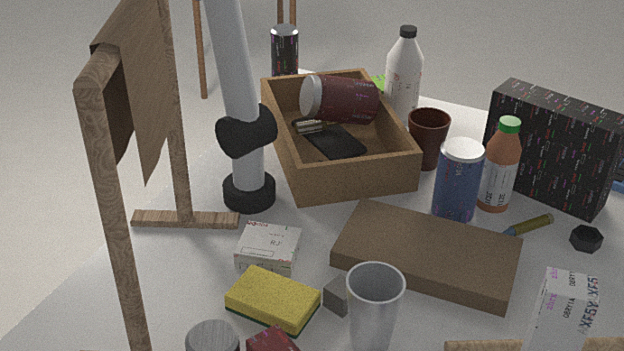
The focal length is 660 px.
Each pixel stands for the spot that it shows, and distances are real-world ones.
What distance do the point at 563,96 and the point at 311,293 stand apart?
0.495 meters

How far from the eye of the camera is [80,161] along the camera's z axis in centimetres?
240.3

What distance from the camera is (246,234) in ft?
3.043

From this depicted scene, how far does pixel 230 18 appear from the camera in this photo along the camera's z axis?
2.864 feet

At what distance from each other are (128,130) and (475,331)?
19.23 inches

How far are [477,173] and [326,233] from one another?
23.5 cm

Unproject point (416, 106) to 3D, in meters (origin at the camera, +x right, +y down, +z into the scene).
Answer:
(0.194, -0.128, 1.220)

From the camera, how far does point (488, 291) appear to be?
84.2 centimetres

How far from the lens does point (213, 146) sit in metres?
1.163

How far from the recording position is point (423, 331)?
2.707ft

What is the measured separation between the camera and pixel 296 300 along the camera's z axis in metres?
0.830

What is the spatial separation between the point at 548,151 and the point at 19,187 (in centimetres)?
187.2

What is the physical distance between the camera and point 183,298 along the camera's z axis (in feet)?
2.836

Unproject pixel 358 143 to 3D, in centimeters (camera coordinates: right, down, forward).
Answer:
(8.1, -5.5, 115.7)

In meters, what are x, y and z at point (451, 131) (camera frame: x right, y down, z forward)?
(0.257, -0.082, 1.219)

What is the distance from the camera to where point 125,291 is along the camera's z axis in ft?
2.237

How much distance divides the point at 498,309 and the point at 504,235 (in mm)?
132
